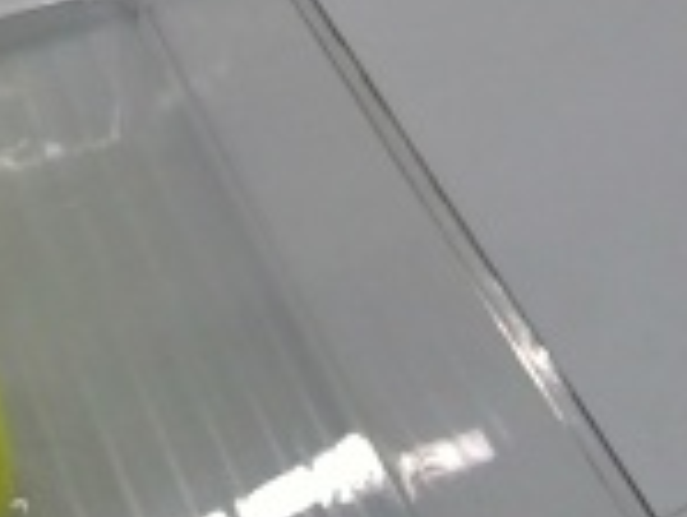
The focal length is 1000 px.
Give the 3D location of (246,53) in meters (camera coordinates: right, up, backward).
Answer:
(-0.025, 0.053, -0.260)

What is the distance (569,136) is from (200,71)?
9.5 centimetres

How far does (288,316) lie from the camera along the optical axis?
0.726ft

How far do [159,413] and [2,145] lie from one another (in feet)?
0.262

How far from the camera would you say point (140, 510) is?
0.195m

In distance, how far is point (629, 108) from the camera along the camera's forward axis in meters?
0.262

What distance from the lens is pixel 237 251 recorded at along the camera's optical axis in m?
0.229

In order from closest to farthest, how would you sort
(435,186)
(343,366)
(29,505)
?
(29,505)
(343,366)
(435,186)

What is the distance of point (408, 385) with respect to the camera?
21.4 centimetres

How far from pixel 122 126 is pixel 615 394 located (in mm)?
131

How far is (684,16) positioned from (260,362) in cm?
16.0

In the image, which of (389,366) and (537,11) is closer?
(389,366)

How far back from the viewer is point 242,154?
9.58 inches

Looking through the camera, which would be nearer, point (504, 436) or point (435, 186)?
point (504, 436)

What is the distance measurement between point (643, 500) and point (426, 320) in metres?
0.059

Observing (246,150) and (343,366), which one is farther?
(246,150)

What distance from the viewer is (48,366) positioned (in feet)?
0.684

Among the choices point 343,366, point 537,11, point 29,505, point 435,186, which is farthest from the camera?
point 537,11

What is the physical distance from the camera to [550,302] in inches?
8.94

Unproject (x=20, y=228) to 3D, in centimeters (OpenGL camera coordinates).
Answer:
(-7.4, 0.7, -22.5)

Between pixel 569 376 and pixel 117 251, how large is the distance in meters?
0.104

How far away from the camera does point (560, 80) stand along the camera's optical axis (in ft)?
0.871

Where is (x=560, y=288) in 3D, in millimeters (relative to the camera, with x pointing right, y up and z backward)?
(49, -7, -229)
